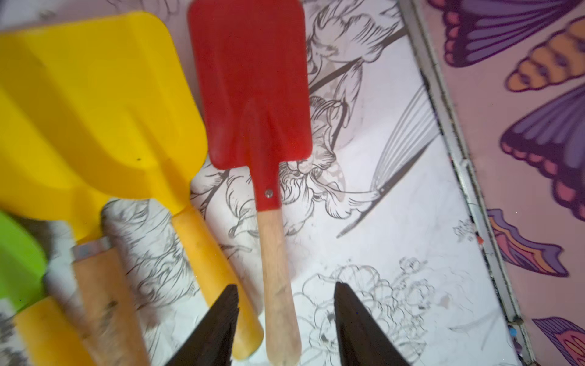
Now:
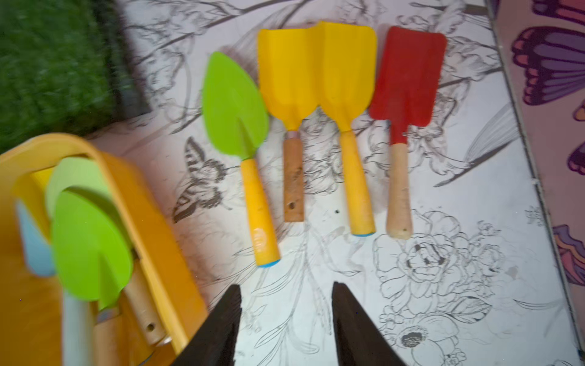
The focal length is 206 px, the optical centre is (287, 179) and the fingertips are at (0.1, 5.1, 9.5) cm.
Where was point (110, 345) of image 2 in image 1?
out of view
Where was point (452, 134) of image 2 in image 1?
[347, 156]
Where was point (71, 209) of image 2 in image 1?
out of view
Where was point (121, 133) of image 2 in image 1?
out of view
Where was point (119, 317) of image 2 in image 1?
out of view
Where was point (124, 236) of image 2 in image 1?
out of view
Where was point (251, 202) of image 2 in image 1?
out of view
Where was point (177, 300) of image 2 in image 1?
out of view
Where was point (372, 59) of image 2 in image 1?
[180, 71]
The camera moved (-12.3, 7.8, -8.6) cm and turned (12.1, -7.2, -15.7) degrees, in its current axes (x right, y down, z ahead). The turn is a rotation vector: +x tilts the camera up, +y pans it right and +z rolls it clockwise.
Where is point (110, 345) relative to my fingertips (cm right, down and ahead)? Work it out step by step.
In image 1: out of view, so can't triangulate
Estimated depth ≈ 18.1 cm
Right of the camera ≈ -15.6 cm
Down from the camera ≈ 13.7 cm
Offset = (right, down, depth) - fingertips = (-15.6, 13.7, 18.1) - (0.1, 5.1, 9.5) = (-15.7, 8.6, 8.6) cm
Would the fingertips close on that exact spot? no
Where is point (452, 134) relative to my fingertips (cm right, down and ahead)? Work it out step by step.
In image 1: (347, 156)
Lens distortion: small
With the camera's turn undone = (347, 156) rotated by (-12.1, 7.2, 15.7) degrees = (375, 221)
Disparity in y = 221 - 134 = 87 px
Pixels from centre = 221 - 179 = 42 px
Depth = (focal length × move down - pixels from centre × move ahead) / disparity = (206 × 7.8 - 42 × (-8.6)) / 87 = (1606.8 - (-361.2)) / 87 = 1968 / 87 = 22.6 cm
Right of the camera ≈ 18.1 cm
Down from the camera ≈ -4.7 cm
Offset = (right, down, depth) - fingertips = (18.1, -4.7, 22.6) - (0.1, 5.1, 9.5) = (18.0, -9.8, 13.1) cm
Would the fingertips close on that exact spot? no
